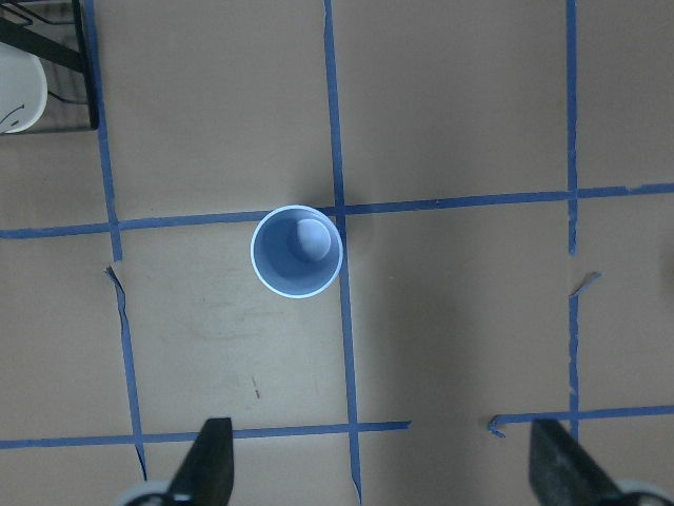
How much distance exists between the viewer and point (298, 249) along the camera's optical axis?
0.513m

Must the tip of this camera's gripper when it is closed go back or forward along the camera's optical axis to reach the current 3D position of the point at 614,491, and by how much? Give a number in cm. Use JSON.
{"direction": "back", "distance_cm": 4.9}

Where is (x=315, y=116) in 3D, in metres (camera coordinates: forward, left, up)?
(0.497, 0.027, 0.138)

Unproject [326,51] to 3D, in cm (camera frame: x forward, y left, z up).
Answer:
(48.9, 1.5, 20.2)

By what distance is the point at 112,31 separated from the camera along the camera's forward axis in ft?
1.610

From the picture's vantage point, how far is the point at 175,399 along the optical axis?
53.7 centimetres

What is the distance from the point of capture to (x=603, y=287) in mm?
512

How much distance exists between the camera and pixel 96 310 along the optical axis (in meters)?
0.527

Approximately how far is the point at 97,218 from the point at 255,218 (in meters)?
0.168

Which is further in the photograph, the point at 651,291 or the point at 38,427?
the point at 38,427

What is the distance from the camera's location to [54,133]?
1.652 feet

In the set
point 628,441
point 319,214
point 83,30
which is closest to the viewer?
point 319,214

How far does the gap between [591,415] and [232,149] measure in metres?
0.479

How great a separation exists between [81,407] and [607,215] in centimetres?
60.3

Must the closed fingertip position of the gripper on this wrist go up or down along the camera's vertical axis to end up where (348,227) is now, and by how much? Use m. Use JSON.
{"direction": "up", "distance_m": 0.085}

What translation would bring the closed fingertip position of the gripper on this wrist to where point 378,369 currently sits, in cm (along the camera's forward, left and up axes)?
(36.7, -2.8, -6.9)

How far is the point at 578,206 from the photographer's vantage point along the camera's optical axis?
502mm

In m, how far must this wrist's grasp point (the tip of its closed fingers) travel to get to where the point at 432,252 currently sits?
0.365

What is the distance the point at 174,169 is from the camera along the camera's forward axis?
50.7 cm

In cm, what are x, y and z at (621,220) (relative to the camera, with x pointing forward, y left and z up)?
(50.3, -29.0, 3.2)

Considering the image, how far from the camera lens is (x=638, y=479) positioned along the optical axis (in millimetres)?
537

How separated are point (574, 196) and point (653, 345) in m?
0.183

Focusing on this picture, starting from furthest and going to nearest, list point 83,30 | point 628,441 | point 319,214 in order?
point 628,441
point 83,30
point 319,214

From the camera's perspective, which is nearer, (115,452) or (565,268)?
(565,268)

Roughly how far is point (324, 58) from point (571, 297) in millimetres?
356

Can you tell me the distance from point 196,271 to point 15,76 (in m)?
0.235

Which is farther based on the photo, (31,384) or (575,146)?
(31,384)
